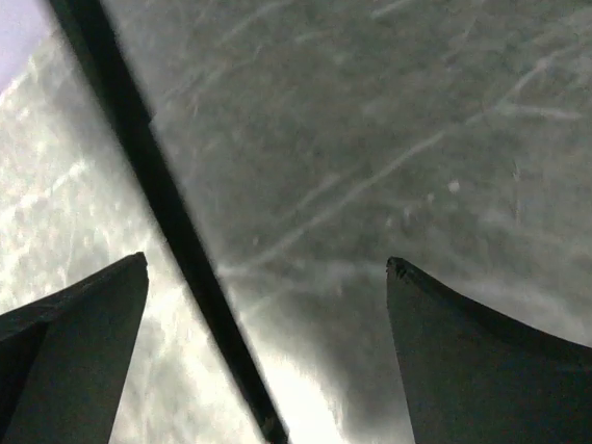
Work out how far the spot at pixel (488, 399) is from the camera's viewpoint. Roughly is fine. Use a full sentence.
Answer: In this image, the depth of the spot at pixel (488, 399) is roughly 78 mm.
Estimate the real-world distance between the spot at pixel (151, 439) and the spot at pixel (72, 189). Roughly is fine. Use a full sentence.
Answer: As the crow flies, the spot at pixel (151, 439) to the spot at pixel (72, 189) is 185 mm.
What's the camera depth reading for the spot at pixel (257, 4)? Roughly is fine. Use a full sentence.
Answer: From where the picture was taken, the spot at pixel (257, 4) is about 271 mm away.
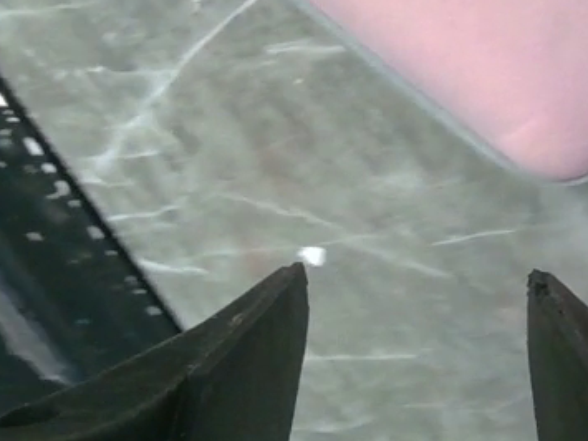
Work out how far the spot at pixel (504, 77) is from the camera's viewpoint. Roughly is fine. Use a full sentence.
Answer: In this image, the depth of the spot at pixel (504, 77) is roughly 175 mm.
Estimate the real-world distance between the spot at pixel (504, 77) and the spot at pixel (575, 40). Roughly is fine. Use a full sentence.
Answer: As the crow flies, the spot at pixel (504, 77) to the spot at pixel (575, 40) is 20 mm.
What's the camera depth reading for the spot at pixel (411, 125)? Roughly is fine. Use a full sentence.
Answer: From where the picture was taken, the spot at pixel (411, 125) is about 255 mm away.
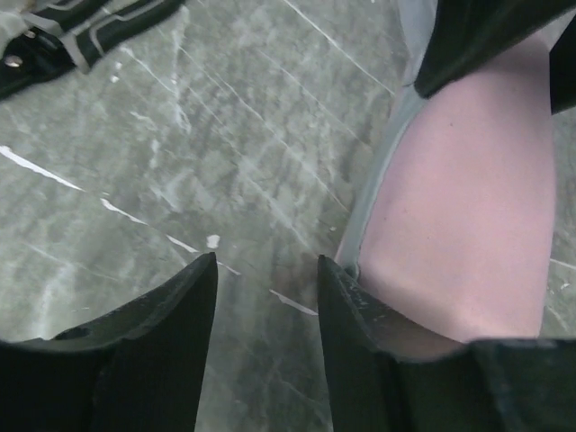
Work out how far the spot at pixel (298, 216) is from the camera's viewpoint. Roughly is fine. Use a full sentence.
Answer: In this image, the depth of the spot at pixel (298, 216) is roughly 201 mm.
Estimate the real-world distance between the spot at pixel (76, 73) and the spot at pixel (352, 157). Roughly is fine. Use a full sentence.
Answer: As the crow flies, the spot at pixel (76, 73) to the spot at pixel (352, 157) is 172 mm.
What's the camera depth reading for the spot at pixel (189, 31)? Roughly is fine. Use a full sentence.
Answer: From where the picture was taken, the spot at pixel (189, 31) is about 248 mm away.
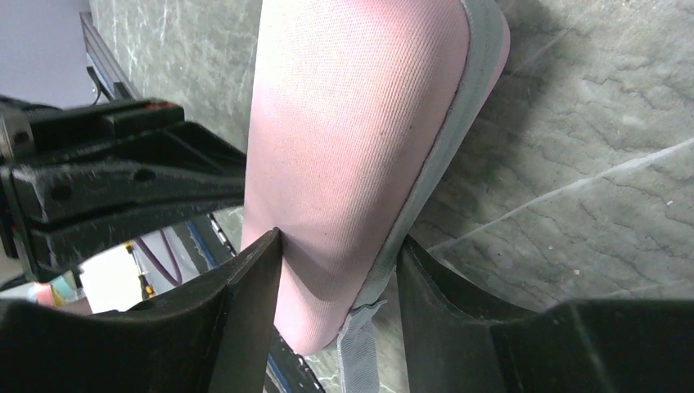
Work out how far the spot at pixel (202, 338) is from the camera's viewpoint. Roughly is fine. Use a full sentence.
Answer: In this image, the depth of the spot at pixel (202, 338) is roughly 66 mm.
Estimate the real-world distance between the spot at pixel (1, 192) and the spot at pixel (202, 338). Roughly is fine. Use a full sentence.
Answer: As the crow flies, the spot at pixel (1, 192) to the spot at pixel (202, 338) is 149 mm.
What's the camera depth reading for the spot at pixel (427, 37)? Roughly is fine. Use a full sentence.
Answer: From where the picture was taken, the spot at pixel (427, 37) is about 80 mm away.
